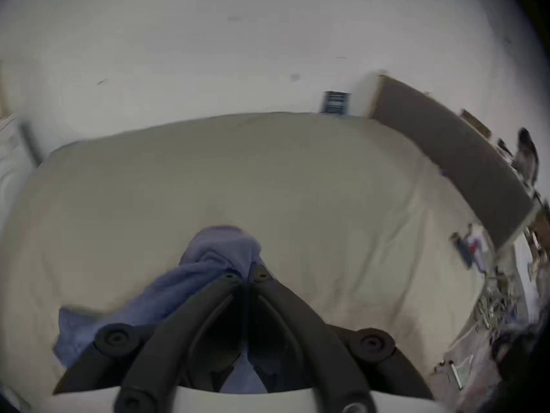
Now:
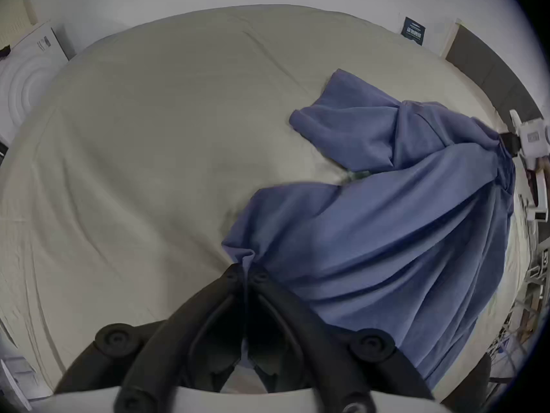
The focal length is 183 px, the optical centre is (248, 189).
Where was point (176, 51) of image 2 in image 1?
[107, 228]
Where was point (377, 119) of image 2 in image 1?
hidden
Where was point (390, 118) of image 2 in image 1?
hidden
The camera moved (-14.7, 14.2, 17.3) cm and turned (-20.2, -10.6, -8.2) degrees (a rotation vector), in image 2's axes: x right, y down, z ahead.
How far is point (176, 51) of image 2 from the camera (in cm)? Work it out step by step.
In image 1: (107, 228)
Lens distortion: too large to triangulate
Depth by eye ≈ 23.2 cm
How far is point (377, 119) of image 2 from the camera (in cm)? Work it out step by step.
In image 1: hidden, so can't triangulate
Depth by eye ≈ 13.8 cm
